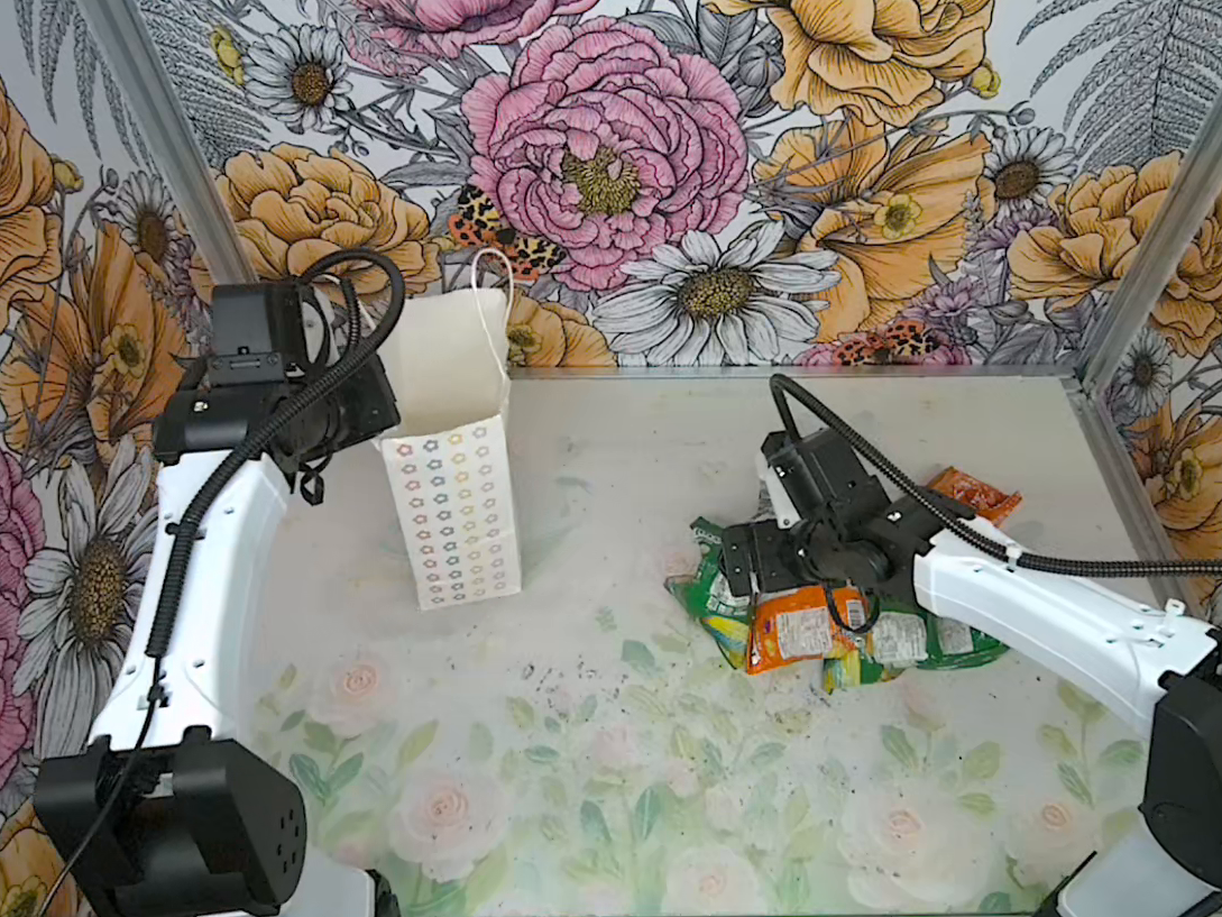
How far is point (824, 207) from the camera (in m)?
1.07
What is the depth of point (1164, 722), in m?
0.45
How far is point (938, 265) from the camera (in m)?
1.14
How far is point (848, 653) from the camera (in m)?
0.90
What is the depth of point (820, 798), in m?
0.86
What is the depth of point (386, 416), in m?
0.71
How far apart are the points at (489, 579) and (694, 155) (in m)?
0.55
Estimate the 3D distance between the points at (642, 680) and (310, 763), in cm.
35.3
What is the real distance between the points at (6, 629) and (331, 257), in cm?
44.2
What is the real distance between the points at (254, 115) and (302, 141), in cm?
5.6
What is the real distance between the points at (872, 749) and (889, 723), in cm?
3.4
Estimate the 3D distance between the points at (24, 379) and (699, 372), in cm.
82.1
